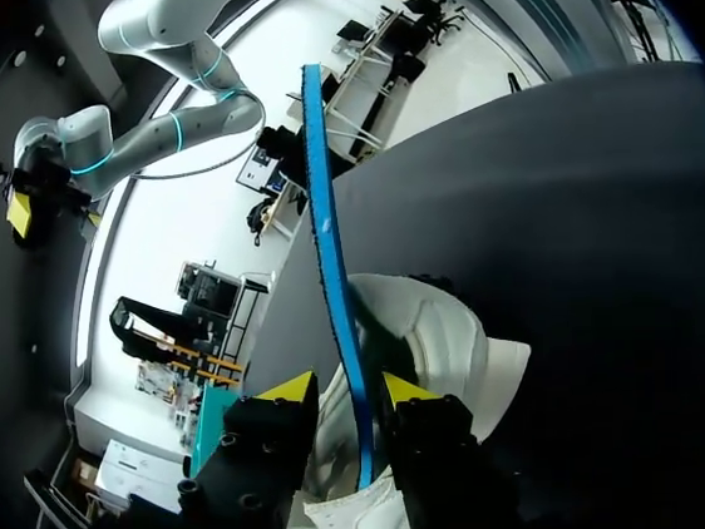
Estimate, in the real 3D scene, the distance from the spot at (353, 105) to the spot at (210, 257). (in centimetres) about 273 cm
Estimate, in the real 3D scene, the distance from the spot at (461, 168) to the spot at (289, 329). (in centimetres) about 47 cm
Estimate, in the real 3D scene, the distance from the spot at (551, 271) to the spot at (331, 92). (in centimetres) about 323 cm
